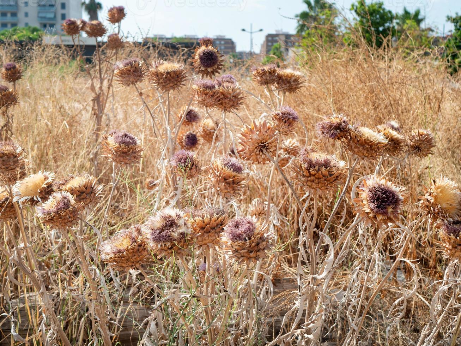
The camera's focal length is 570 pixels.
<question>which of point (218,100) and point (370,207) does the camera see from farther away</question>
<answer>point (218,100)</answer>
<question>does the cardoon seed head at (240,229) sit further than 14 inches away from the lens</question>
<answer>yes</answer>
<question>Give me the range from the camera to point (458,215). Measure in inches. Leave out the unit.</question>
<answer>33.0</answer>
